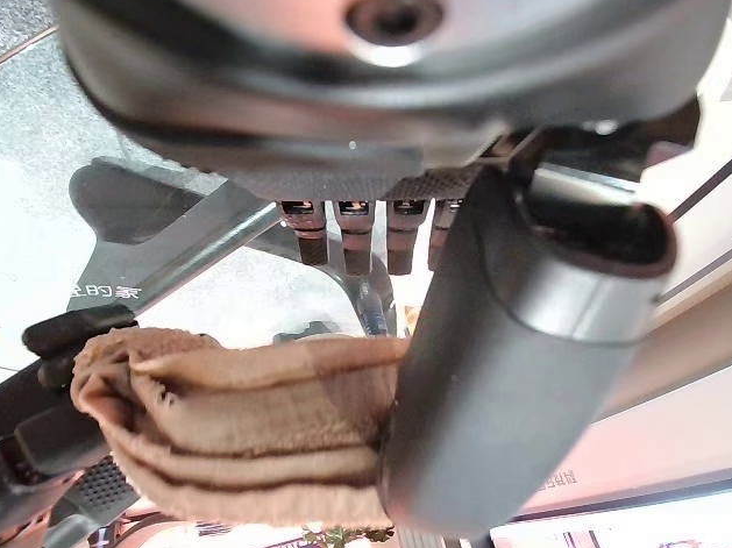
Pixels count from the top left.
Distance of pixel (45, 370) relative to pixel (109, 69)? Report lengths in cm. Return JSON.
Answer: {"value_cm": 18.1}
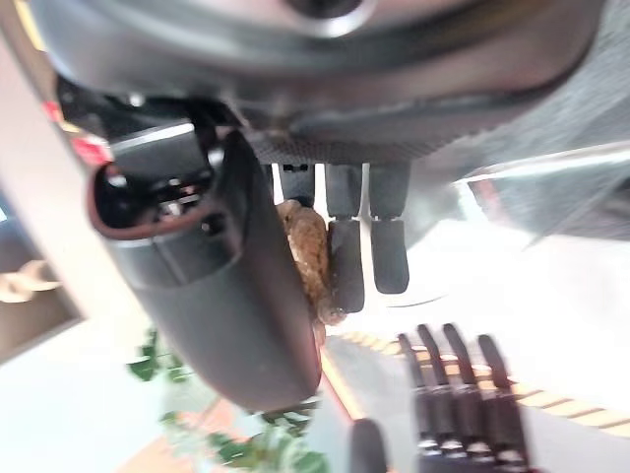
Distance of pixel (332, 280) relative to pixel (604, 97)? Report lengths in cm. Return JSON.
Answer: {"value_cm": 26.9}
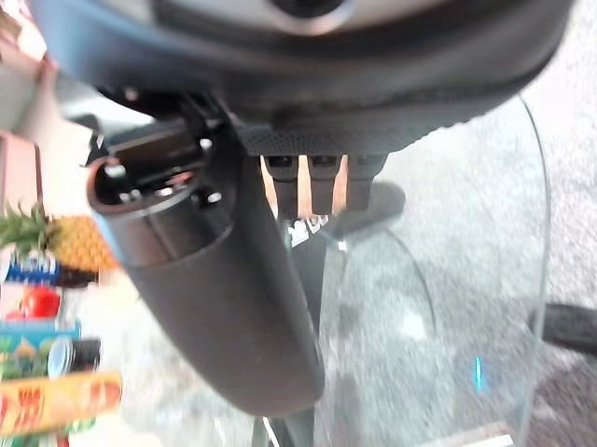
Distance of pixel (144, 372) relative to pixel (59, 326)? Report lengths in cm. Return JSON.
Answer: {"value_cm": 28.0}
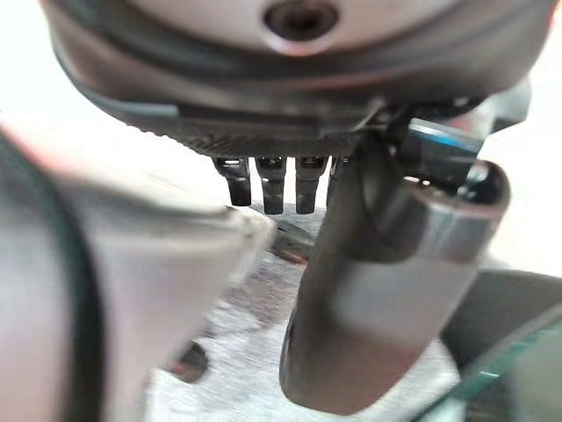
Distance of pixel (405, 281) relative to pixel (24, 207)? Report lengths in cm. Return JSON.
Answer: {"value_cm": 10.8}
